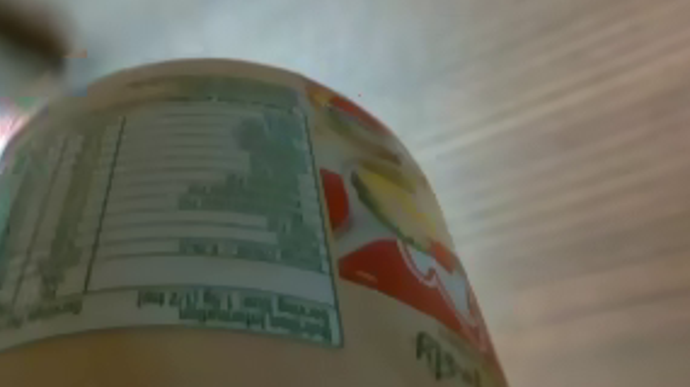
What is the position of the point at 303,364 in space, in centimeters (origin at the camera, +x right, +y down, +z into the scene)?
(-0.4, 1.4, 6.9)

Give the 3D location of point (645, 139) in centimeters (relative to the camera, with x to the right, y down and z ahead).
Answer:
(7.4, -1.4, 21.6)

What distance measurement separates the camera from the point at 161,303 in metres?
0.070

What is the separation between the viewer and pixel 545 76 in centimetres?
20.2

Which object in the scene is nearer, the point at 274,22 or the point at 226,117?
the point at 226,117

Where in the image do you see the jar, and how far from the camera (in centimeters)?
(180, 267), 7.3 centimeters

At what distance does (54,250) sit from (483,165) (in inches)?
6.51

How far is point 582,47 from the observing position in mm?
195

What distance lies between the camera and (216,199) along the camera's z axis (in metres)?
0.082

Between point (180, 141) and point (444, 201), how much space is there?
0.514 feet

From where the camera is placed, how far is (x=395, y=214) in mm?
93

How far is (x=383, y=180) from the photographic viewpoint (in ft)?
0.324

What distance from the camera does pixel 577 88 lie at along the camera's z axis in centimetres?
20.4

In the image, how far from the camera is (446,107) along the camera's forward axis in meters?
0.210

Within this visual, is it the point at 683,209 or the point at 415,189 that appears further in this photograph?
the point at 683,209

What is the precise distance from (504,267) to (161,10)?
13.5 centimetres

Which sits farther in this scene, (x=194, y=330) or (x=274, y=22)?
(x=274, y=22)
